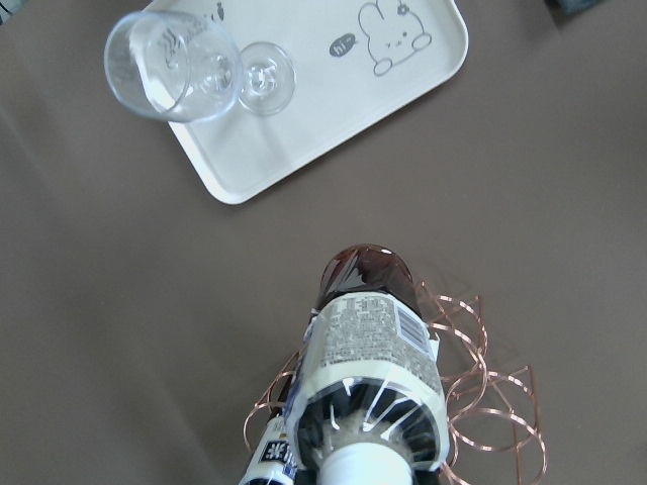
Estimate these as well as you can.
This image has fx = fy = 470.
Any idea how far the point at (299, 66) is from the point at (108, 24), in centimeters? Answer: 22.4 cm
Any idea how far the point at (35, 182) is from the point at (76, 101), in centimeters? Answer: 12.7 cm
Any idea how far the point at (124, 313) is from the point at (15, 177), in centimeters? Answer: 22.4 cm
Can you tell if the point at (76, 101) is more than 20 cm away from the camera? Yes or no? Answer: yes
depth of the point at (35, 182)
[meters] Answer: 0.594 m
